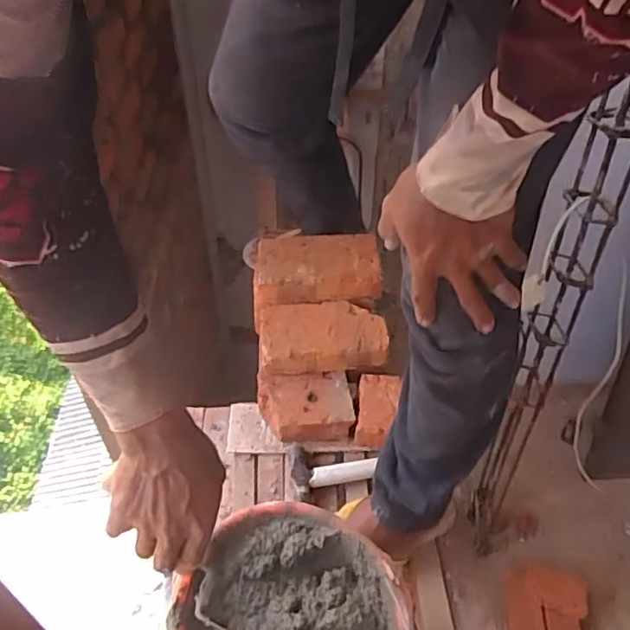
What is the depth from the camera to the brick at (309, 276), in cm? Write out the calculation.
Opposite edges: (253, 280), (382, 280)
True span across the line of sight ~ 21.2 cm
Apparent span = 382 - 253 = 129 px
Focal length ~ 600 px
Depth = focal length * true span / apparent span = 600 * 21.2 / 129 = 98.6 cm
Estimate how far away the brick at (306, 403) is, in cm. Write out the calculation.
Opposite edges: (258, 408), (353, 408)
True span across the line of sight ~ 14.5 cm
Apparent span = 353 - 258 = 95 px
Depth = focal length * true span / apparent span = 600 * 14.5 / 95 = 91.6 cm
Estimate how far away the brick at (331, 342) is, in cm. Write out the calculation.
Opposite edges: (258, 342), (388, 333)
True span across the line of sight ~ 20.7 cm
Apparent span = sqrt((388 - 258)**2 + (342 - 333)**2) = 130 px
Depth = focal length * true span / apparent span = 600 * 20.7 / 130 = 95.5 cm
